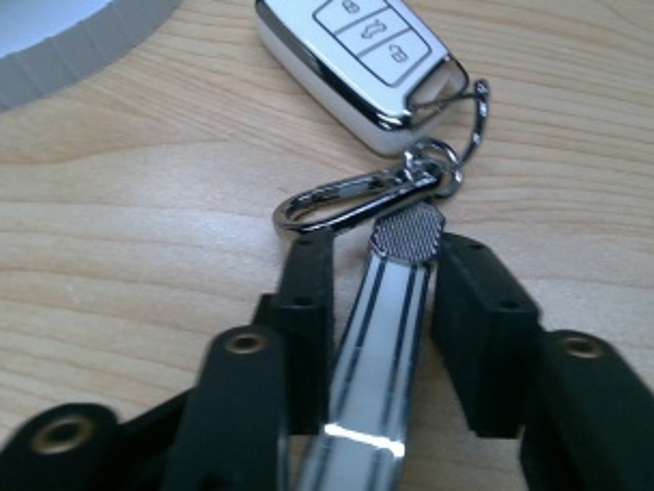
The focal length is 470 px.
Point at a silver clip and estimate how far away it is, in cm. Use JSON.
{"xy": [345, 201], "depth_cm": 12.4}
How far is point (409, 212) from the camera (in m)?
0.104
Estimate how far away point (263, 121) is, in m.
0.134
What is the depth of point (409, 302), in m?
0.089
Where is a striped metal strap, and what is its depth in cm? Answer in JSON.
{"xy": [377, 330], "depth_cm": 8.5}
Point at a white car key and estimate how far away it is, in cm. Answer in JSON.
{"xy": [360, 57], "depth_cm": 12.4}
